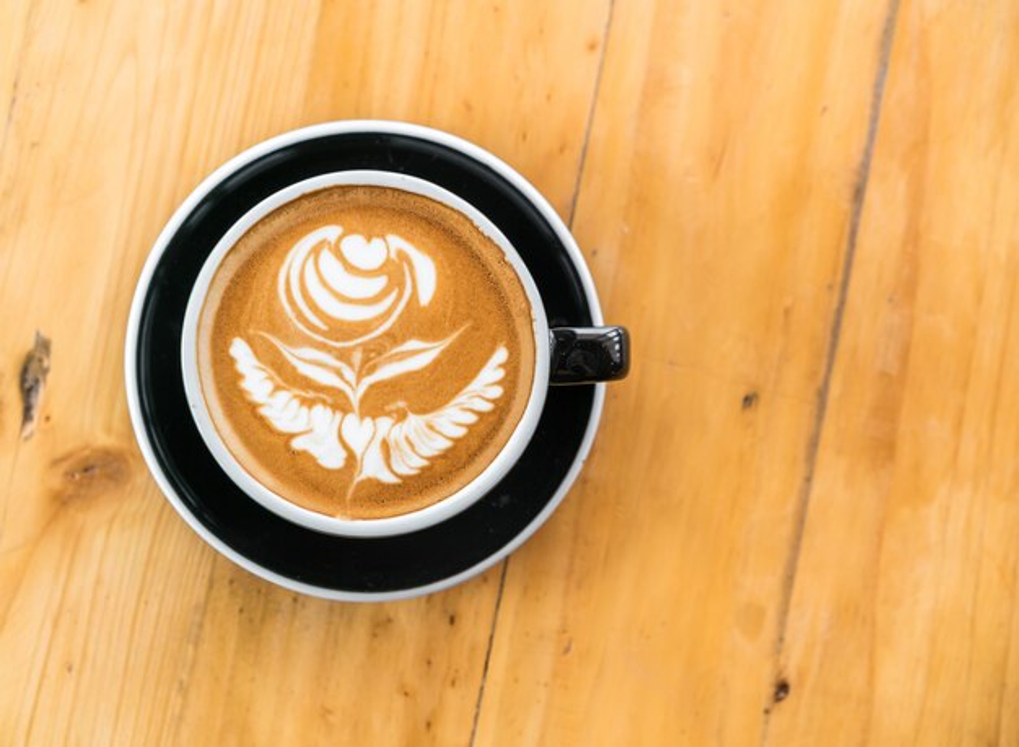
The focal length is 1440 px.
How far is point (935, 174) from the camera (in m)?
0.497
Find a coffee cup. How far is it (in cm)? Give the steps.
Position in the image: (370, 350)
Edges: (184, 340), (624, 373)
Size in the image = sqrt((624 - 184)^2 + (373 - 340)^2) = 441 px
Real size ≈ 13.1 cm
Distance from the camera = focal length * real size / size in the image = 1440 * 13.1 / 441 = 42.8 cm
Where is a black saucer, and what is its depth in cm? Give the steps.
Position in the image: (287, 537)
Edges: (310, 131), (388, 596)
Size in the image = sqrt((388 - 310)^2 + (596 - 131)^2) = 471 px
Real size ≈ 14.7 cm
Distance from the camera = focal length * real size / size in the image = 1440 * 14.7 / 471 = 44.9 cm
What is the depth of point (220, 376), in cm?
42.9
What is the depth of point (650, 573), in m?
0.488
